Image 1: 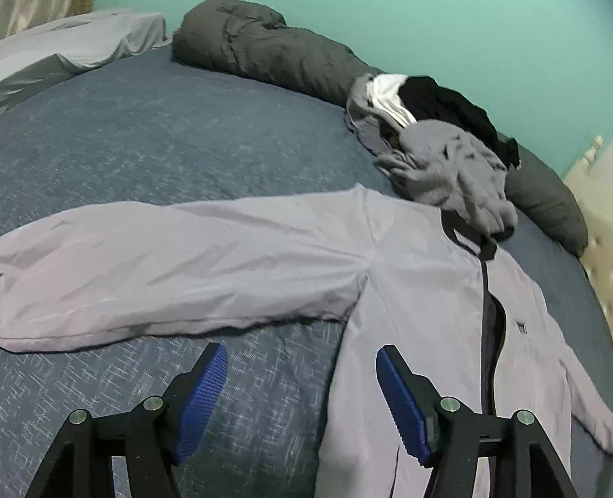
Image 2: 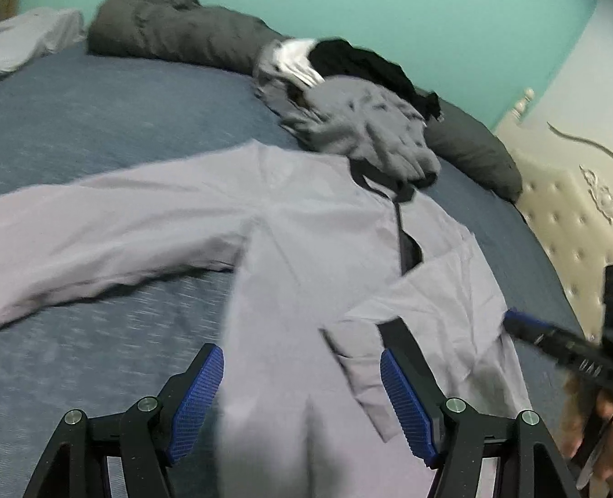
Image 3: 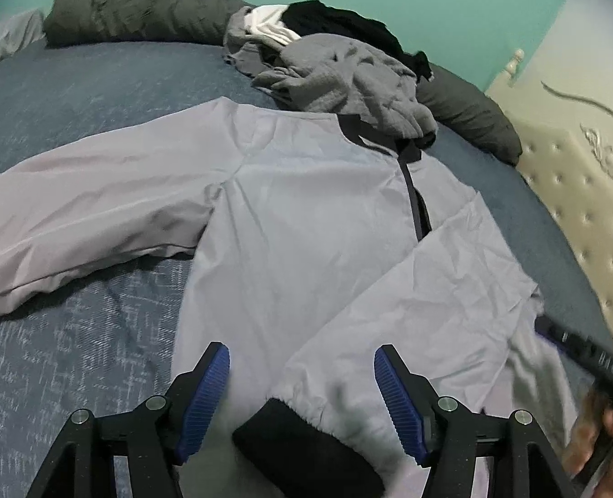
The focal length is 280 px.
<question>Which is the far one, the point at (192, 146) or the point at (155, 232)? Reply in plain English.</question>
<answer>Measured from the camera, the farther of the point at (192, 146) and the point at (155, 232) is the point at (192, 146).</answer>
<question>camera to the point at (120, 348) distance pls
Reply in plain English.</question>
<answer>The depth of the point at (120, 348) is 13.3 centimeters.</answer>
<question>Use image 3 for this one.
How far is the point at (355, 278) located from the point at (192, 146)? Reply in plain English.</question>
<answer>In the real scene, the point at (355, 278) and the point at (192, 146) are separated by 18.5 centimeters, point to point.</answer>
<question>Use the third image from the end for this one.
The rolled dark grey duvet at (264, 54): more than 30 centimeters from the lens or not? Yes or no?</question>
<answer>Yes.</answer>
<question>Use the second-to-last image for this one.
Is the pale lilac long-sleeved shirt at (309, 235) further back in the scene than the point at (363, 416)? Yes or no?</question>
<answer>Yes.</answer>
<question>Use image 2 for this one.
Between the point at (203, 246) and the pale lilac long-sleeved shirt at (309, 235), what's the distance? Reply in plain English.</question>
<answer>The point at (203, 246) and the pale lilac long-sleeved shirt at (309, 235) are 13.1 centimeters apart.</answer>
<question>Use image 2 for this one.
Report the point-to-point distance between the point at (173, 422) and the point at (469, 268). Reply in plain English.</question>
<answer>Measured in 3D, the distance from the point at (173, 422) to the point at (469, 268) is 52.0 centimeters.</answer>
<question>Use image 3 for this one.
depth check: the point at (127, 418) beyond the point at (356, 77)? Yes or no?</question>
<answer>No.</answer>
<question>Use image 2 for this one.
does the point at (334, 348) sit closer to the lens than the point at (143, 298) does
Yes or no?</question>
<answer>No.</answer>
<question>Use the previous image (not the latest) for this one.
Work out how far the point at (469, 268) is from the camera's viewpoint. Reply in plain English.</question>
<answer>The range from the camera to the point at (469, 268) is 45.9 centimeters.</answer>
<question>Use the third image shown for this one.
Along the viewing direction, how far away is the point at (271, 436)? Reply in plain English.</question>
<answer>The z-distance from the camera to the point at (271, 436) is 11.9 centimeters.</answer>
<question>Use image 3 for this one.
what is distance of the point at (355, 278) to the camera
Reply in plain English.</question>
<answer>The point at (355, 278) appears at a camera distance of 22.5 centimeters.</answer>
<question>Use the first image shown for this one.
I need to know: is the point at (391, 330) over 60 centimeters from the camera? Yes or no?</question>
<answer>No.</answer>
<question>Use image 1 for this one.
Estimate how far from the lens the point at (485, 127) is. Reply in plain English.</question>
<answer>From the look of it, the point at (485, 127) is 62.0 centimeters from the camera.</answer>
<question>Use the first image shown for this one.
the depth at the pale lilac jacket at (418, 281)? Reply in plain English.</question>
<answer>In camera coordinates, the pale lilac jacket at (418, 281) has a depth of 33.7 centimeters.</answer>
